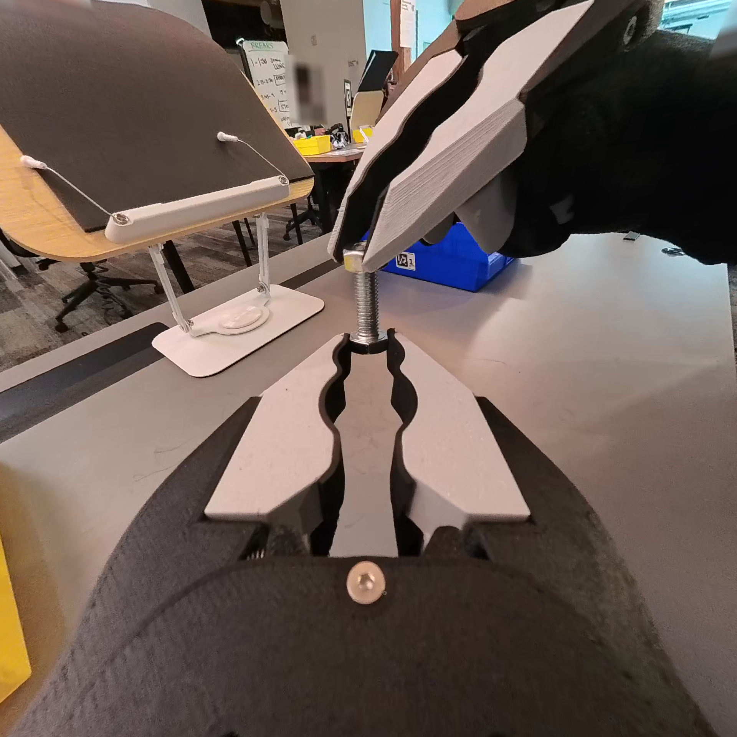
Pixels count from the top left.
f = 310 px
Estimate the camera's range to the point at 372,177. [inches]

4.8

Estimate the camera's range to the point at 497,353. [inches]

14.5

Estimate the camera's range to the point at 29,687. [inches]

6.9

